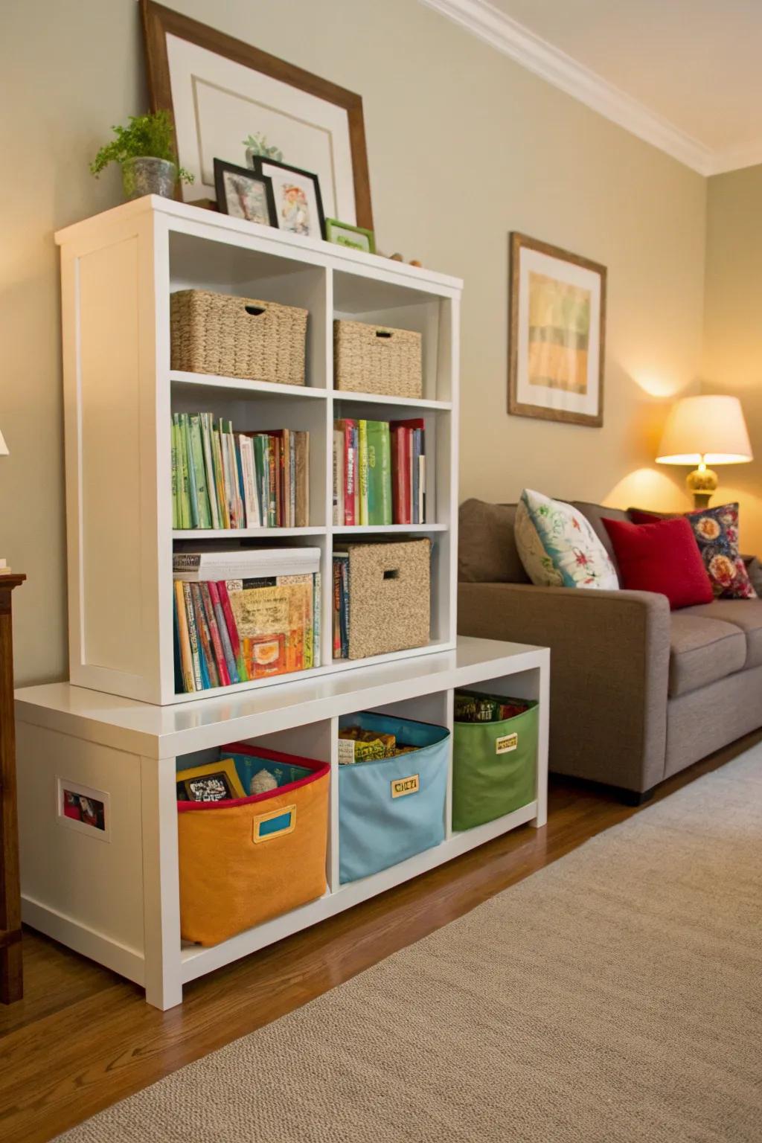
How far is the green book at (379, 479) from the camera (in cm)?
238.9
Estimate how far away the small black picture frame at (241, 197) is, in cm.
226.4
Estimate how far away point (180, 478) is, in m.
1.929
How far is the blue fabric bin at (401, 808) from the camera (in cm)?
210.0
